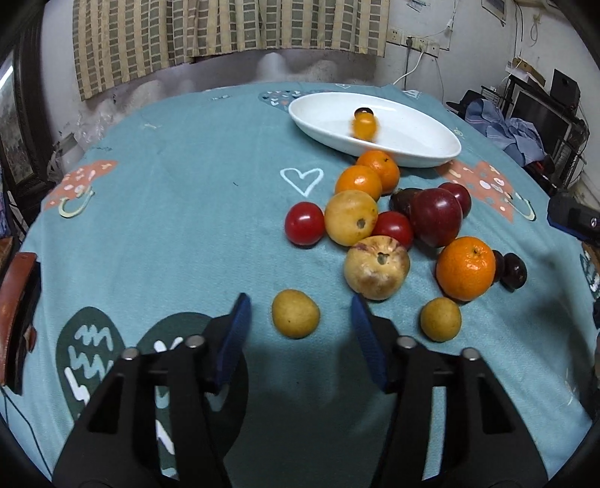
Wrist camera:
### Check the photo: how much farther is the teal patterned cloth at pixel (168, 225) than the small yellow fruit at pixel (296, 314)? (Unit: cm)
6.2 cm.

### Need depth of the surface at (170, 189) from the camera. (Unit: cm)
20.5 cm.

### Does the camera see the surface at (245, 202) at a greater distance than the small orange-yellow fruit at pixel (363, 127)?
No.

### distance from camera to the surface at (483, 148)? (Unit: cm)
31.9 cm.

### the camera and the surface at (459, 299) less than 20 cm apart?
Yes.

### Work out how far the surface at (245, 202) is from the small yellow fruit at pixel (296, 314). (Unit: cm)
11.6 cm.

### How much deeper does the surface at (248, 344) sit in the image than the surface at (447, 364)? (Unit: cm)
5.3 cm.

